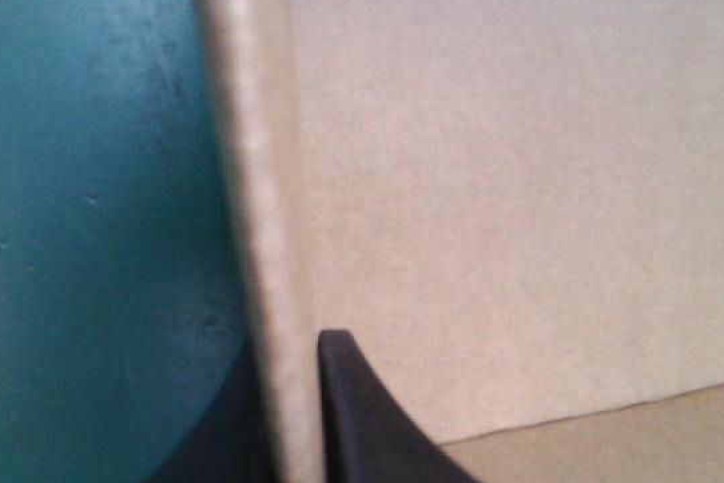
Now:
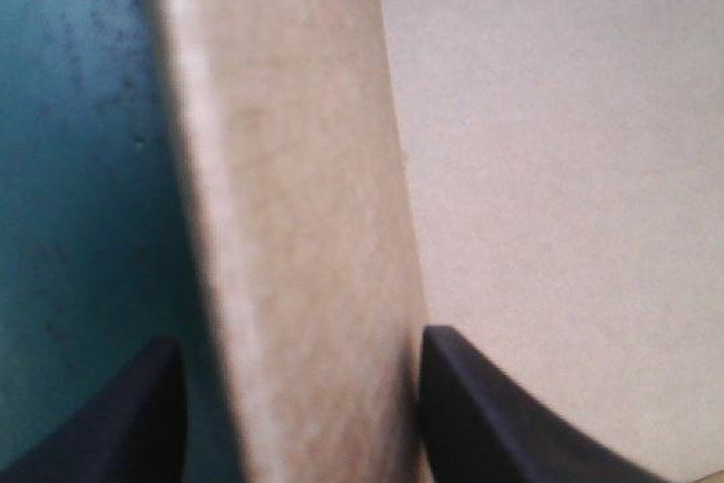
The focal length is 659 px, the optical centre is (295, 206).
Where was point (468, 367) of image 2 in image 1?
on the gripper
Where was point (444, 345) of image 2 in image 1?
on the gripper
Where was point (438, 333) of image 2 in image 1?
on the gripper
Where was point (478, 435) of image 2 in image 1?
on the gripper
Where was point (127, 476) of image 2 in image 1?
on the gripper
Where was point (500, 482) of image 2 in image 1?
on the gripper
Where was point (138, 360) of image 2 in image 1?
on the gripper
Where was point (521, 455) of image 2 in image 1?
on the gripper
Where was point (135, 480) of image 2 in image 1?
on the gripper
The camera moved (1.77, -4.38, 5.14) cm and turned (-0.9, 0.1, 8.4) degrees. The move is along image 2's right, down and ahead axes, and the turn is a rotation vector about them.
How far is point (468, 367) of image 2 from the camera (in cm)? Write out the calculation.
Same point in image 1: it moves with the camera, so can't triangulate
Estimated depth ≈ 9.9 cm
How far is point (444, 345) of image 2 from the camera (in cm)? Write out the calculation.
Same point in image 1: it moves with the camera, so can't triangulate
Estimated depth ≈ 10.7 cm
